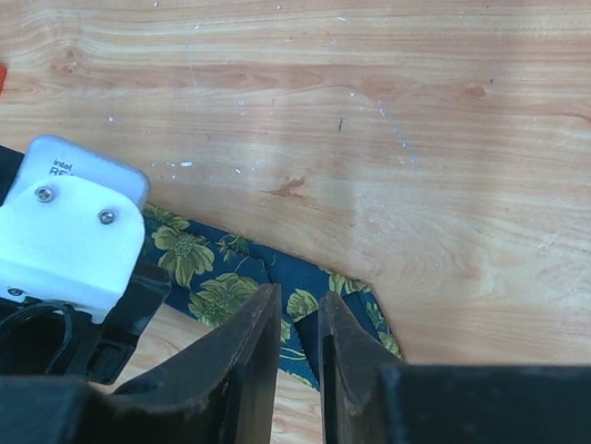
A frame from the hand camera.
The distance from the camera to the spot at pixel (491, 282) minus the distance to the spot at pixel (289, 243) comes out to -4.7cm.
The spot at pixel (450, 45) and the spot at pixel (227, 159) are 14.2cm apart.
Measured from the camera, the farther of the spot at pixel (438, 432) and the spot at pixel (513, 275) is the spot at pixel (513, 275).
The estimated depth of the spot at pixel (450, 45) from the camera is 23.6cm.
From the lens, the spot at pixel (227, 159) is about 29.5cm away.
